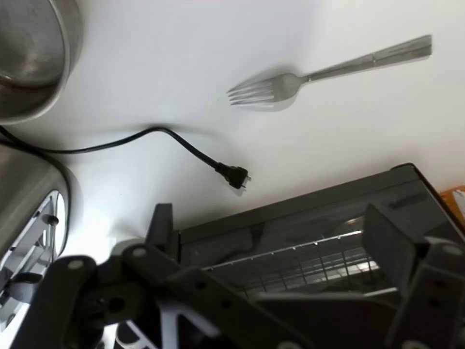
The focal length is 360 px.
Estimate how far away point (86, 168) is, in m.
0.459
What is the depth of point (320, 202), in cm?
45.4
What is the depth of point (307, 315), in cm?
8.9
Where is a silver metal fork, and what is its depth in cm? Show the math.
Location: (316, 76)
Edges: (229, 101), (432, 47)
Apparent span = √((432 − 229)² + (101 − 47)²) = 210 px
Real span ≈ 21.2 cm
Depth = focal length × real span / apparent span = 360 × 21.2 / 210 = 36.3 cm
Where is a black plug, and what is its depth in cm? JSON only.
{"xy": [234, 176], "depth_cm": 44.2}
